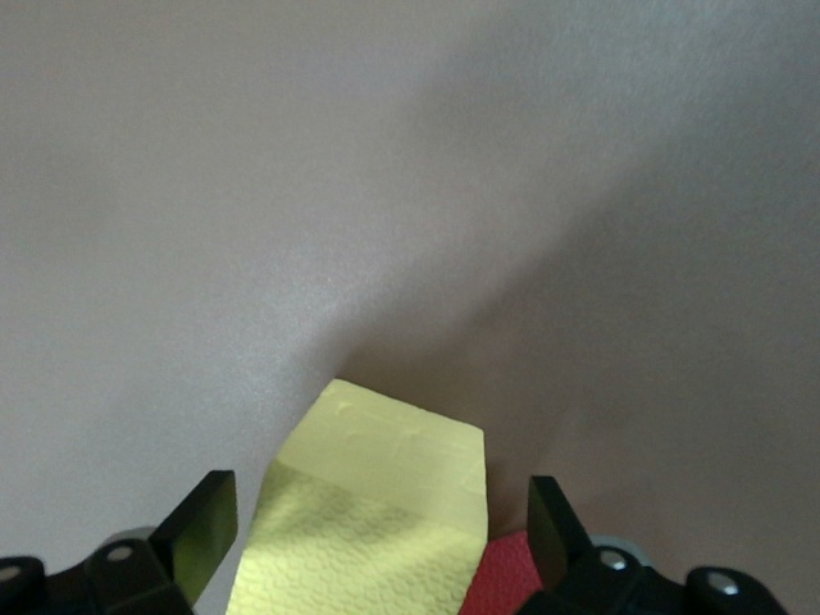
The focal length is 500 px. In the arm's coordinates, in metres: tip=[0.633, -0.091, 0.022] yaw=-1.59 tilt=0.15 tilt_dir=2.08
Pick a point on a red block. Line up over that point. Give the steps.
Red block: pixel (513, 577)
Spot straight below the gripper: (382, 500)
Gap right in the image ≈ 0.044 m
Gap up in the image ≈ -0.028 m
Image right, in the arm's axes = (cos(yaw), sin(yaw)) = (cos(-1.59), sin(-1.59)) = (-0.019, -1.000)
Image up, in the arm's axes = (-sin(yaw), cos(yaw)) = (1.000, -0.019)
Move = gap right · image right + gap up · image up = 0.044 · (-0.019, -1.000) + (-0.028) · (1.000, -0.019) = (-0.029, -0.043) m
Goal = tip + move = (0.633, -0.091) + (-0.029, -0.043) = (0.604, -0.134) m
Distance to move = √((-0.029)² + (-0.043)²) = 0.052 m
Lined up before the move (within 0.02 m)? 0.052 ≥ 0.02, so no
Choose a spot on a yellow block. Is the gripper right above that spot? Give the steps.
Yellow block: pixel (378, 505)
Spot straight below the gripper: (382, 500)
Gap right in the image ≈ 0.007 m
Gap up in the image ≈ 0.020 m
Image right, in the arm's axes = (cos(yaw), sin(yaw)) = (cos(-1.59), sin(-1.59)) = (-0.019, -1.000)
Image up, in the arm's axes = (-sin(yaw), cos(yaw)) = (1.000, -0.019)
Move = gap right · image right + gap up · image up = 0.007 · (-0.019, -1.000) + 0.020 · (1.000, -0.019) = (0.020, -0.007) m
Goal = tip + move = (0.633, -0.091) + (0.020, -0.007) = (0.653, -0.098) m
Distance to move = √(0.020² + (-0.007)²) = 0.021 m
Lined up (within 0.02 m)? 0.021 ≥ 0.02, so no
